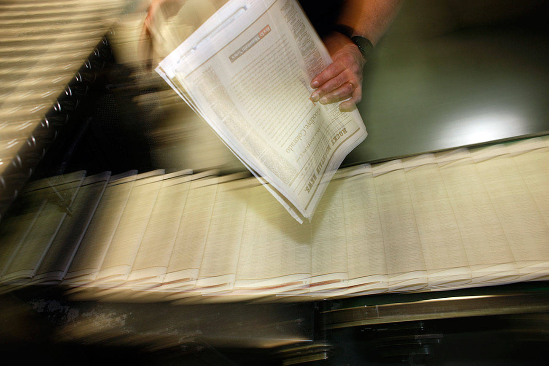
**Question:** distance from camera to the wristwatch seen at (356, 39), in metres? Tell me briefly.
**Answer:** 0.569 m.

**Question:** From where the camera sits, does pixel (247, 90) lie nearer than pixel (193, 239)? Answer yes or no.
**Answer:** Yes

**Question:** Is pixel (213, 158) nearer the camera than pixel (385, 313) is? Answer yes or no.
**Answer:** No

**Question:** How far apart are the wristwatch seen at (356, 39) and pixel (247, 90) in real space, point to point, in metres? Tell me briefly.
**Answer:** Around 0.295 m.

